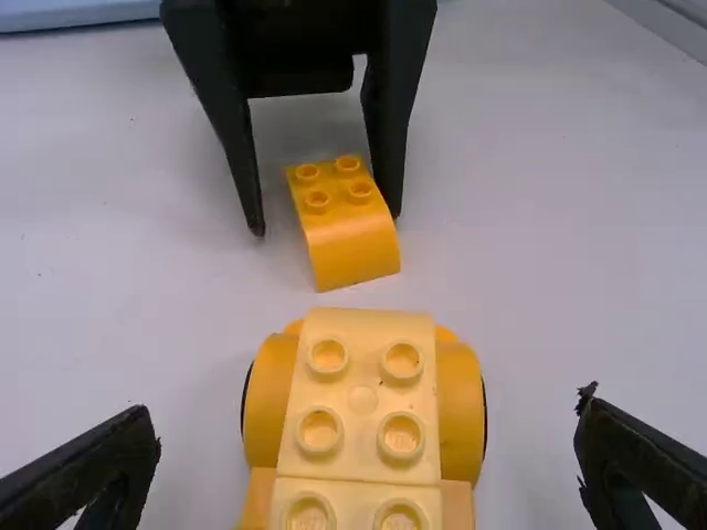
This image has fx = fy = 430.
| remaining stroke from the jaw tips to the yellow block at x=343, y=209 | 3.2 inches |
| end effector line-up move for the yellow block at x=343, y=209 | 0.3 inches to the left and 0.9 inches up |
